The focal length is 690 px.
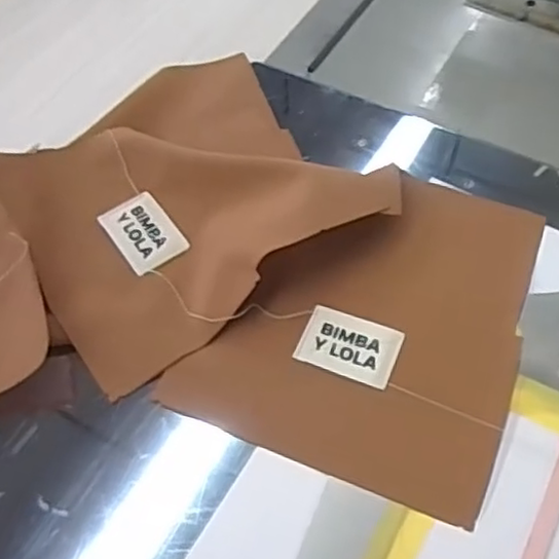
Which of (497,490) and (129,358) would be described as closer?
(497,490)

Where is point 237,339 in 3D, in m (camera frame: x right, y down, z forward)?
(-0.026, 0.037, 0.426)

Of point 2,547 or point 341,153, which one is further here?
point 341,153

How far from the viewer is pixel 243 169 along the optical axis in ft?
1.56

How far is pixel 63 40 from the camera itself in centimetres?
62.7

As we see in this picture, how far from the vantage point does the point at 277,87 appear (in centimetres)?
55.5

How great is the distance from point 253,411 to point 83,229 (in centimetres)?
17.0

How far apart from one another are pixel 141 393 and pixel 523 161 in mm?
314

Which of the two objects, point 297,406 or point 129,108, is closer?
point 297,406

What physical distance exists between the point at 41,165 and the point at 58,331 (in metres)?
0.13

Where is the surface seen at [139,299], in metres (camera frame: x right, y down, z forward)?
(-0.090, 0.013, 0.439)

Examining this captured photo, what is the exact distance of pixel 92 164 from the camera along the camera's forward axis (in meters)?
0.48

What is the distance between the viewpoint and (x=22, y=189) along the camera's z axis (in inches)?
18.05

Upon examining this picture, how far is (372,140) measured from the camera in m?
0.52

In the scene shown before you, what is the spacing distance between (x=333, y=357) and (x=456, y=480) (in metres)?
0.10

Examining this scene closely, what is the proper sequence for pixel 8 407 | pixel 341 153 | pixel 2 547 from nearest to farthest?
pixel 2 547, pixel 8 407, pixel 341 153

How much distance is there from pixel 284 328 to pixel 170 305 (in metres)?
0.07

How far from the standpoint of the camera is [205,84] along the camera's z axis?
0.55 meters

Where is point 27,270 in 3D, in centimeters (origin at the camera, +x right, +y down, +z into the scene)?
(-15.9, -0.6, 43.2)

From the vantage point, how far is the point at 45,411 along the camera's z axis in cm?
40.5

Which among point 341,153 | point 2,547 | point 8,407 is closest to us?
point 2,547

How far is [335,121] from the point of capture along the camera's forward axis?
1.750ft

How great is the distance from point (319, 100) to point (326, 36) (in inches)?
3.72
